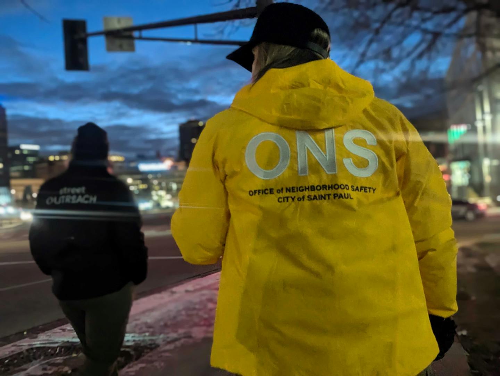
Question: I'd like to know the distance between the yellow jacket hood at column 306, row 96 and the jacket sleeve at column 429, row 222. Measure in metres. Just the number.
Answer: 0.43

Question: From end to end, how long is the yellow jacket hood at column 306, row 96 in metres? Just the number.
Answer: 0.33

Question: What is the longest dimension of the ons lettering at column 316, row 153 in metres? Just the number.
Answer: 0.30

